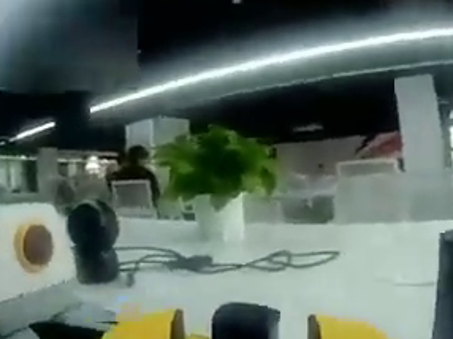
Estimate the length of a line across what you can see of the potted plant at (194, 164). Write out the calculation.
True size ~ 27.1 cm
Endpoints: (164, 144), (243, 197)
Size in the image = sqrt((243 - 164)**2 + (197 - 144)**2) = 95 px
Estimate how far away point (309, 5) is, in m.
3.236
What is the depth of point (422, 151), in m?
4.932
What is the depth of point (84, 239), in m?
0.509
